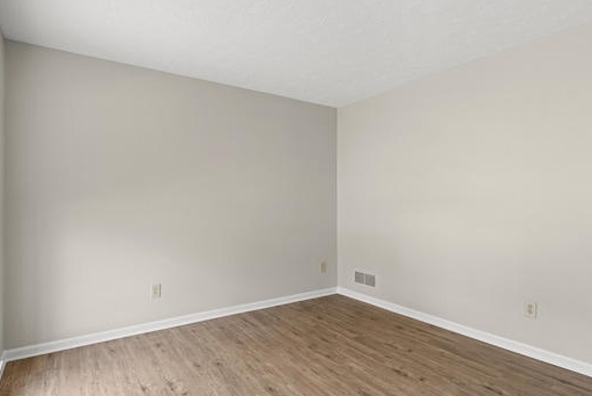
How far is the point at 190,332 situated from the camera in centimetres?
325

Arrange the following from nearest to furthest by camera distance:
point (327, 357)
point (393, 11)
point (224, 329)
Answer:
1. point (393, 11)
2. point (327, 357)
3. point (224, 329)

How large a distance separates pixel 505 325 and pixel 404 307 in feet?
3.38

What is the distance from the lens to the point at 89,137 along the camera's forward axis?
3.05 m

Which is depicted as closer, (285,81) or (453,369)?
(453,369)

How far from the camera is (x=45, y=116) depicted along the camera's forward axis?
114 inches

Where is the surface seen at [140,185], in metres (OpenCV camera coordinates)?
(-1.42, -0.11, 3.26)

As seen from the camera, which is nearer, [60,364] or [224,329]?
[60,364]

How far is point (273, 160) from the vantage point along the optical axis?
4.11 m

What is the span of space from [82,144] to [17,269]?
3.59 feet

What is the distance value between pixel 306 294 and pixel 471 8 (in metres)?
3.31

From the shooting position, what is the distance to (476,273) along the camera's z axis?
311cm

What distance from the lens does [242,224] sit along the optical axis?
3.86m

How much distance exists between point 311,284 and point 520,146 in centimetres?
269

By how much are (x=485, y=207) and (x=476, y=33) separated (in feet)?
4.64

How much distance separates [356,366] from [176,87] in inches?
117

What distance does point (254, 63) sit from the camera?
322 centimetres

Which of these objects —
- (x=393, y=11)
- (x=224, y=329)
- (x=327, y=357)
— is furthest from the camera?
(x=224, y=329)

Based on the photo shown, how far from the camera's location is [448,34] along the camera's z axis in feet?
8.63

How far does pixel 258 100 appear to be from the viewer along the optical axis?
4020 millimetres

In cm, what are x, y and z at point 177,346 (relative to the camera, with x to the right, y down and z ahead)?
(-99, 125, 295)

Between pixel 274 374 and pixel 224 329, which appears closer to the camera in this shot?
pixel 274 374

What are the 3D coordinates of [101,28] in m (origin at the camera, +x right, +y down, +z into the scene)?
(-1.39, -1.21, 2.59)
